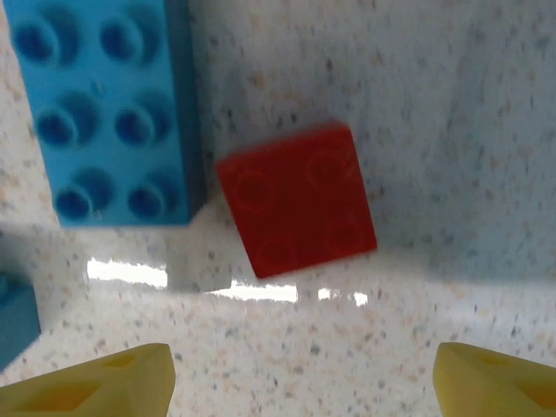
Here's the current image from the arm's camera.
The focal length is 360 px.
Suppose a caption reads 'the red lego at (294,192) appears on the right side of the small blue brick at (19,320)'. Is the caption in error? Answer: no
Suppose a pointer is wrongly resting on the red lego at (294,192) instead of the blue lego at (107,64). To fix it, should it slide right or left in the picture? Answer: left
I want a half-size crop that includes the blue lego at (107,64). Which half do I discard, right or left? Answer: right
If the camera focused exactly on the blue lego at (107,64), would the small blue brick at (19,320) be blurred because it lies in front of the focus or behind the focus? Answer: behind the focus
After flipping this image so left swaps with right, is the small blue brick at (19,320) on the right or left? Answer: right
